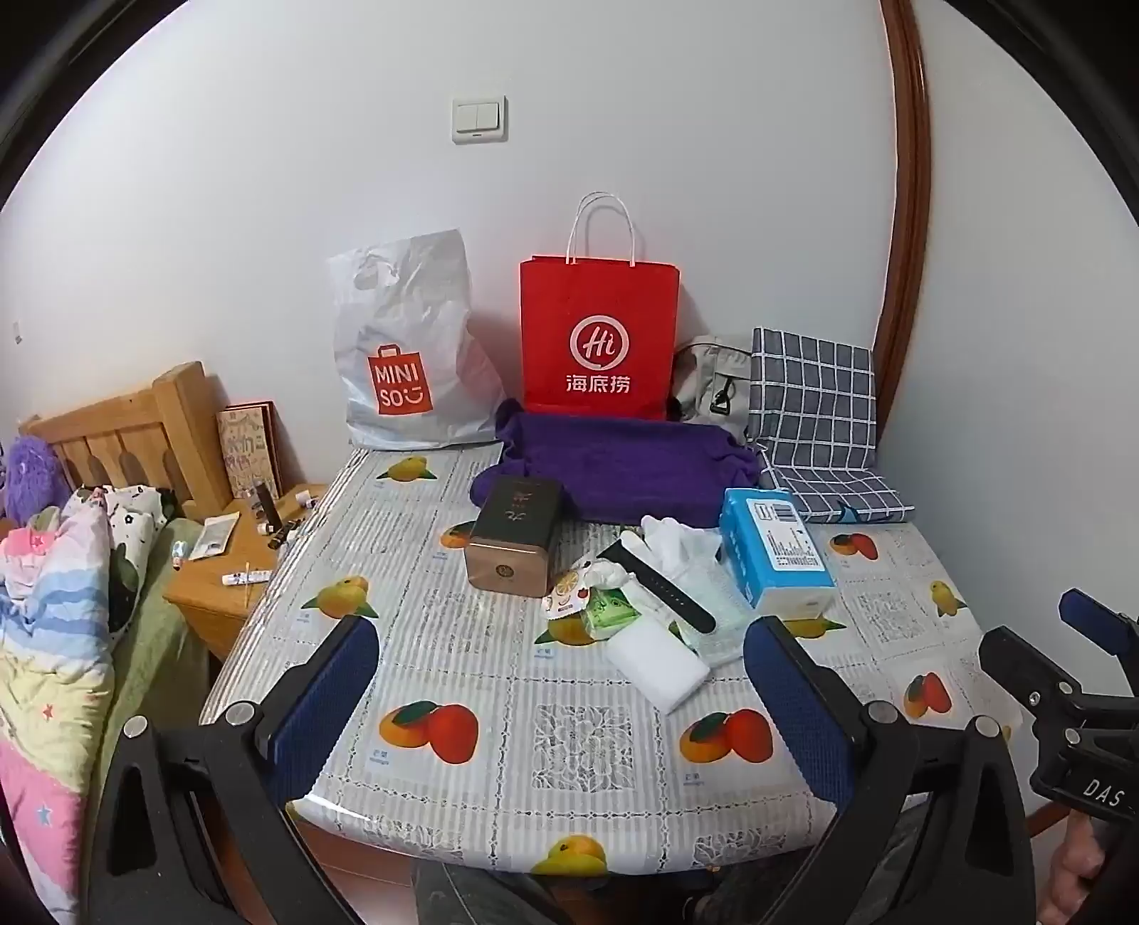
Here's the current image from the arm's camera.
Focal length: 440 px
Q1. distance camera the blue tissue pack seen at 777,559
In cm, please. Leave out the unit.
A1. 40.1

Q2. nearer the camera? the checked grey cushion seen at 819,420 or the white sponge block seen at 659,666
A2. white sponge block

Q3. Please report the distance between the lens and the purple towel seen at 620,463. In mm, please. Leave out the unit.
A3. 633

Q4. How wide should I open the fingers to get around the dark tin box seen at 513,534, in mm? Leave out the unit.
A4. 81

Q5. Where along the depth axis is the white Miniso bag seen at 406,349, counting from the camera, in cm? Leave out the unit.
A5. 52.8

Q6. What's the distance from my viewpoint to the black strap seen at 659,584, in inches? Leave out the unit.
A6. 15.6

